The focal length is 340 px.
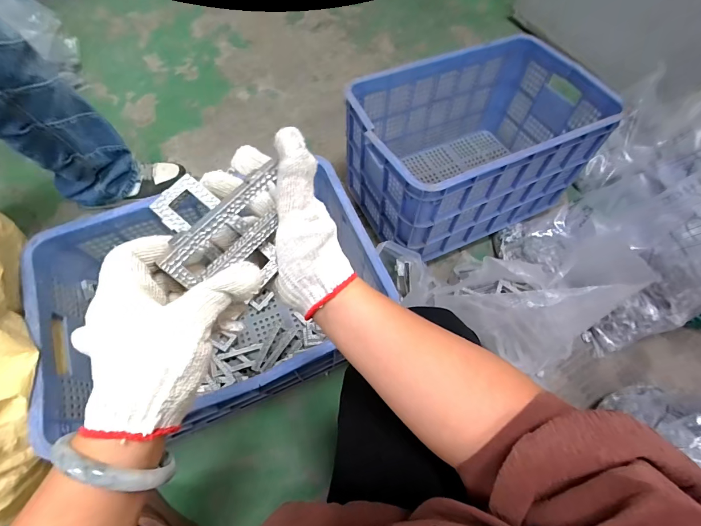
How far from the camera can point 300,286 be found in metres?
0.270

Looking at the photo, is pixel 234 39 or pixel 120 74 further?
pixel 234 39

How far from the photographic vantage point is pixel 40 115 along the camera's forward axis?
23.41 inches

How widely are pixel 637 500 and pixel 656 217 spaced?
0.710m

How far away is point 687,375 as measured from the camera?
0.817m

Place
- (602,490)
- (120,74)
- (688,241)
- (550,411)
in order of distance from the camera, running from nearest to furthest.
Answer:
1. (602,490)
2. (550,411)
3. (688,241)
4. (120,74)

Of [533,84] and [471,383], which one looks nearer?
[471,383]

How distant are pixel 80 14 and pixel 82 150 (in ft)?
2.990

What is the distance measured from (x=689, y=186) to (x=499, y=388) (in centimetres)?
72.4

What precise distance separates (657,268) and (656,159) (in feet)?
1.081

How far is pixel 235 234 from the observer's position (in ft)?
0.916

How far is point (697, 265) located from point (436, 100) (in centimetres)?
63.6

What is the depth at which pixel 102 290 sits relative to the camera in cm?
21.6

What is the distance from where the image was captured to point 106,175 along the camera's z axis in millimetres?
799

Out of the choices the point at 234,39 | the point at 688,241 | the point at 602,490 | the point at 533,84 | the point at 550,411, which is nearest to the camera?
the point at 602,490

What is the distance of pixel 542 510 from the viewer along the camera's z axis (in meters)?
0.206

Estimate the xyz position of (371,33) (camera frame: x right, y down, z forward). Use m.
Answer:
(0.075, -0.821, 1.218)

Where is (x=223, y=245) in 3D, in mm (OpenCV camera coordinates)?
(-102, -14, 275)

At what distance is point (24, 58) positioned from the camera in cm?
54.5

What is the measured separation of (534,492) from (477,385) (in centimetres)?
6.9

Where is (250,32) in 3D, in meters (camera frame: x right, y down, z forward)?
(-0.356, -0.822, 1.217)

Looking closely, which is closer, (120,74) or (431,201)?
(431,201)

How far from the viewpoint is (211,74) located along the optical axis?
44.35 inches
